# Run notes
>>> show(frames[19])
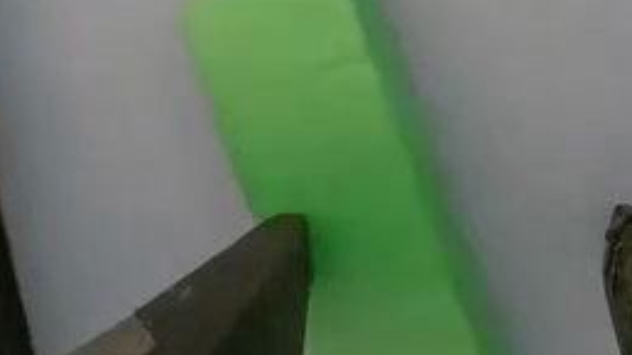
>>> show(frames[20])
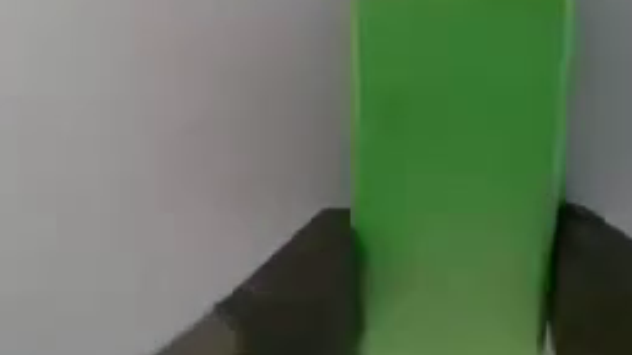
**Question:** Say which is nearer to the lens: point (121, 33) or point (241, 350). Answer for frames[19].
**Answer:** point (241, 350)

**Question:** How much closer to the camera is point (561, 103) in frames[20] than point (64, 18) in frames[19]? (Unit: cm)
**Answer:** 3.0cm

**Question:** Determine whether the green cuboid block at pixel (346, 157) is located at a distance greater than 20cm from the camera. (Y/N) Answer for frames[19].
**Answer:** N

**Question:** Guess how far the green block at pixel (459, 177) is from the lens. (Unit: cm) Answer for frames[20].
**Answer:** around 9.4cm

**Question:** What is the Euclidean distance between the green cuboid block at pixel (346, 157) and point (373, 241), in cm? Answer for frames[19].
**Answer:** around 1.1cm

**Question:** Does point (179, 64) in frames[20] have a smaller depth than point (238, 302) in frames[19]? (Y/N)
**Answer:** N

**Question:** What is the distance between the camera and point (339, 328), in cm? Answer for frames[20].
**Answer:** around 8.6cm

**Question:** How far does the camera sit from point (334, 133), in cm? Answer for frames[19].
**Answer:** around 10.3cm

